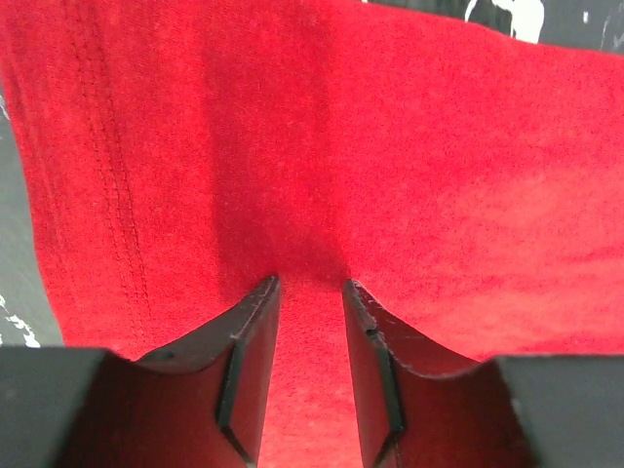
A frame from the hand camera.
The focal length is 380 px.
Relative to the camera, the point at x=403, y=314 sits at a depth of 16 cm.
In camera coordinates, the point at x=134, y=261 has a depth of 13 cm.
Between the point at x=240, y=321 and the point at x=406, y=146, the one closer to the camera is the point at x=240, y=321.
The camera is separated from the point at x=205, y=249 by 14 cm.
